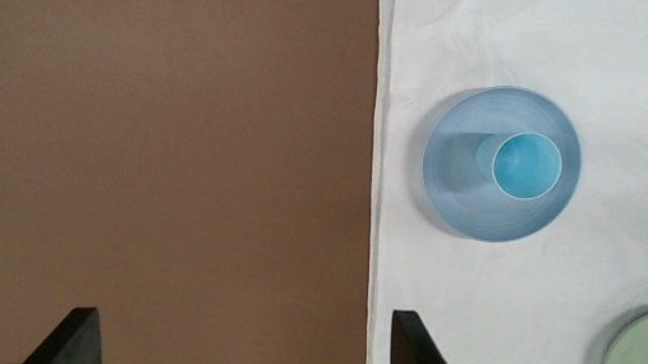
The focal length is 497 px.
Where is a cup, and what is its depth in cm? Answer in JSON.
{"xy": [527, 164], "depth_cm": 60.0}
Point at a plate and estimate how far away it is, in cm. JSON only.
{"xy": [461, 202], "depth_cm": 63.6}
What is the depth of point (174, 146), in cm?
65.4
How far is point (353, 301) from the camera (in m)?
0.67
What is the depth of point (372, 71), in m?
0.63
